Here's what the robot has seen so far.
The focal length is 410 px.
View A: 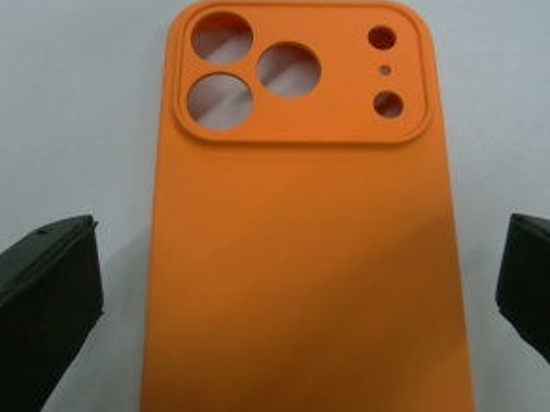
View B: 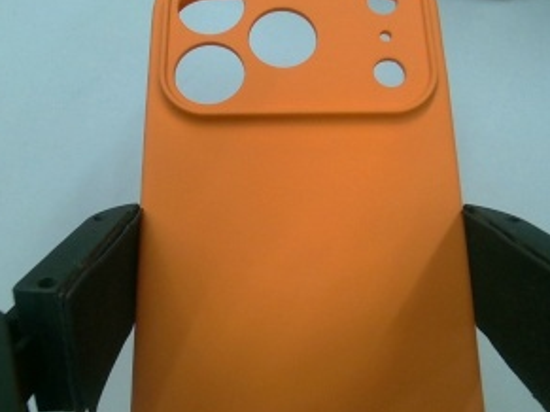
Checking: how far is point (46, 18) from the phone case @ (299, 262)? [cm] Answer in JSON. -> {"value_cm": 30.3}
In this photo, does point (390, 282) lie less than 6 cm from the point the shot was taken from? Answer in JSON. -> {"value": false}
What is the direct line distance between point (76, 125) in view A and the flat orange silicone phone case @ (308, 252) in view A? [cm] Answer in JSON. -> {"value_cm": 7.5}
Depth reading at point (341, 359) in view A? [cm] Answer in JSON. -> {"value_cm": 9.4}
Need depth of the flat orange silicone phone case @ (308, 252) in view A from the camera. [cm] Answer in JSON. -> {"value_cm": 9.9}
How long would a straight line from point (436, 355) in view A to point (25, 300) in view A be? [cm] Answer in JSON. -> {"value_cm": 8.5}
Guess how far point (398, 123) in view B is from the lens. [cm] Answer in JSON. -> {"value_cm": 8.8}
